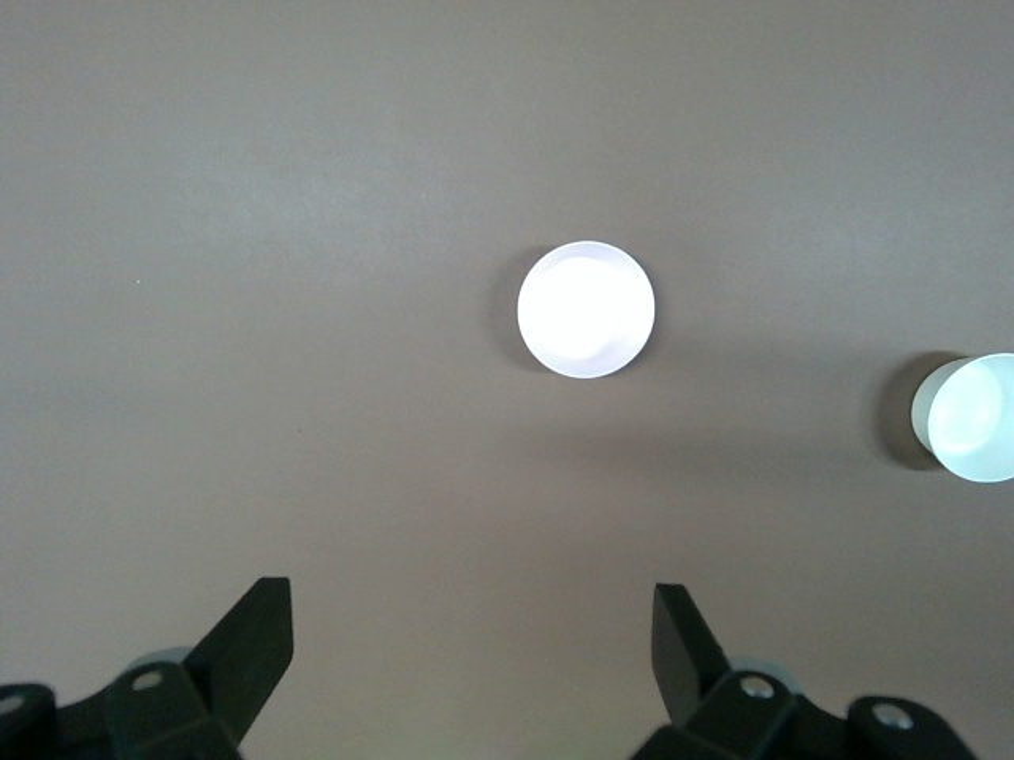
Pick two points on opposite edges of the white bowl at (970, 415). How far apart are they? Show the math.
Real span ≈ 11.0 cm
Edge pixels: (961, 360), (961, 477)
Apparent span = 477 − 360 = 117 px
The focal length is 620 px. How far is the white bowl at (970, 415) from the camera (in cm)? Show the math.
Depth = focal length × real span / apparent span = 620 × 11.0 / 117 = 58.3 cm
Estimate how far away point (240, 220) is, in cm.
57.0
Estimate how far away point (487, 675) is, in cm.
64.2
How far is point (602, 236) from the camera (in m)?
0.57
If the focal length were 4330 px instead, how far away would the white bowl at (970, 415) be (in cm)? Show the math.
Depth = focal length × real span / apparent span = 4330 × 11.0 / 117 = 407.1 cm
